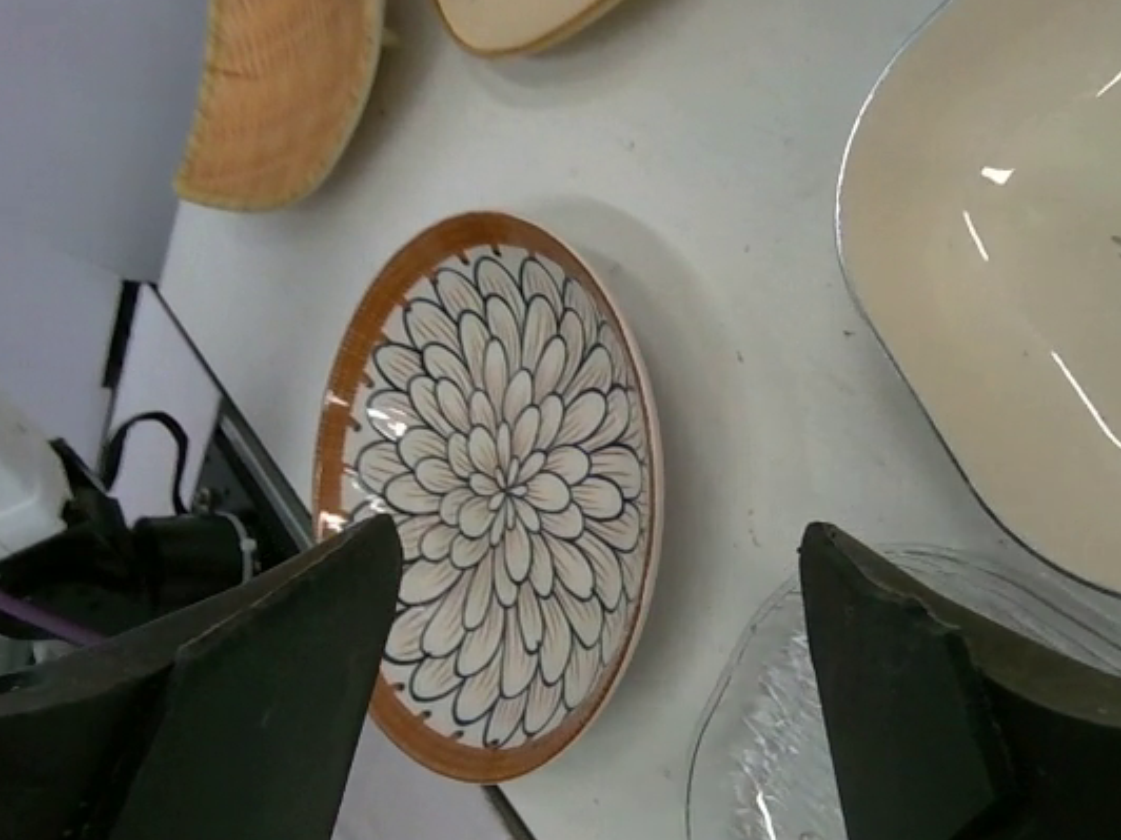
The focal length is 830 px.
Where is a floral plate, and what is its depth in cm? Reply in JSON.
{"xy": [489, 415], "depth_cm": 33.8}
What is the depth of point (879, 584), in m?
0.112
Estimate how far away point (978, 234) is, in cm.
21.0
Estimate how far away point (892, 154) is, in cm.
20.6
